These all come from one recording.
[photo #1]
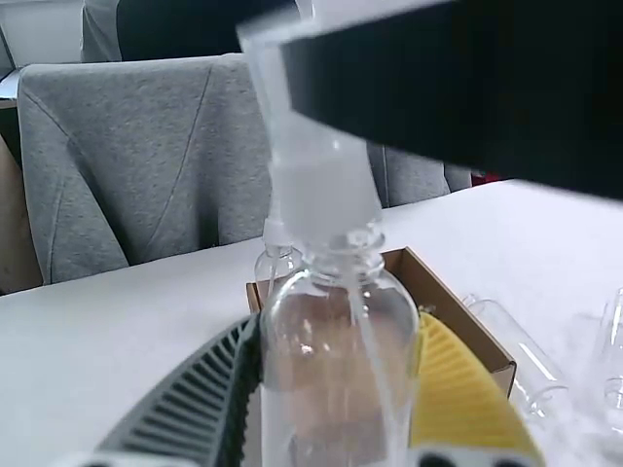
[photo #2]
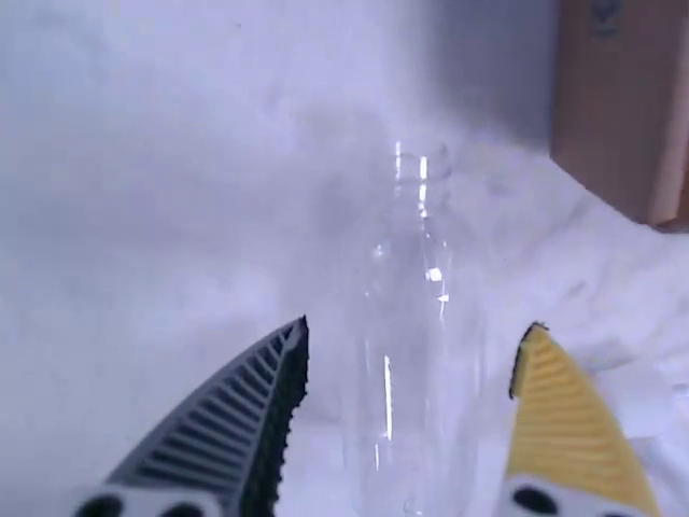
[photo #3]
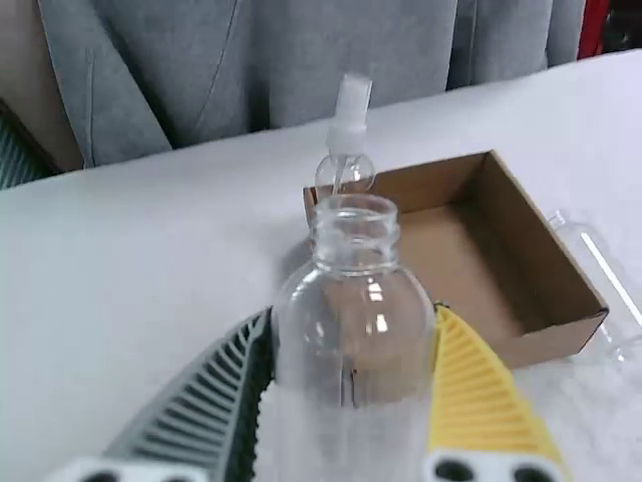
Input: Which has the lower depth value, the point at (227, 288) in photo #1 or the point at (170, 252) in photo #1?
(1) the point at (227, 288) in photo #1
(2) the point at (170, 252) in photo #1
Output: 1
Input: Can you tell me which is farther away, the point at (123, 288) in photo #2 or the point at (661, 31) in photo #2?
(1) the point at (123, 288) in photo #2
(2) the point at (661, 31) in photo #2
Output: 1
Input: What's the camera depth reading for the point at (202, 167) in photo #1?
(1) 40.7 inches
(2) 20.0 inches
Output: 2
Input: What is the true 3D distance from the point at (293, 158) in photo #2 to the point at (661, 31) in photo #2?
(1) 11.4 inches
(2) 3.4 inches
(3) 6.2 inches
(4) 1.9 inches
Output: 2
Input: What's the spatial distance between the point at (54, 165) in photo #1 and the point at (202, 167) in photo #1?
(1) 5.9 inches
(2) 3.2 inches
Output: 1
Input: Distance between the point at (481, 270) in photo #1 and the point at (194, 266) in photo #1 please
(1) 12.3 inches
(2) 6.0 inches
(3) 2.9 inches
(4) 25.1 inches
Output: 1
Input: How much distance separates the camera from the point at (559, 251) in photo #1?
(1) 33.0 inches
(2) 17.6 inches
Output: 2
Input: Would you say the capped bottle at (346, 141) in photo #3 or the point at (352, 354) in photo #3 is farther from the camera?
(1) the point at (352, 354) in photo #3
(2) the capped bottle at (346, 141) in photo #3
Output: 2
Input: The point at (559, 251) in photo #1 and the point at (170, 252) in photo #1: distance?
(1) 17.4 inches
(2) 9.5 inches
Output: 1
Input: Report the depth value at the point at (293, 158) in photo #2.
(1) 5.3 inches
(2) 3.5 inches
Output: 1
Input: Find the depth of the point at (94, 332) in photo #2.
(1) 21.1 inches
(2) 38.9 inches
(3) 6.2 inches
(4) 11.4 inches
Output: 3
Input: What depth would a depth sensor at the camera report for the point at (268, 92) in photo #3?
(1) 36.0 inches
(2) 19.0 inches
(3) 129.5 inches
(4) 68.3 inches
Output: 2
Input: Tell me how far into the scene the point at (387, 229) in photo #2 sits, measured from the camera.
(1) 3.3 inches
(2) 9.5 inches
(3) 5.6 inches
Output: 3
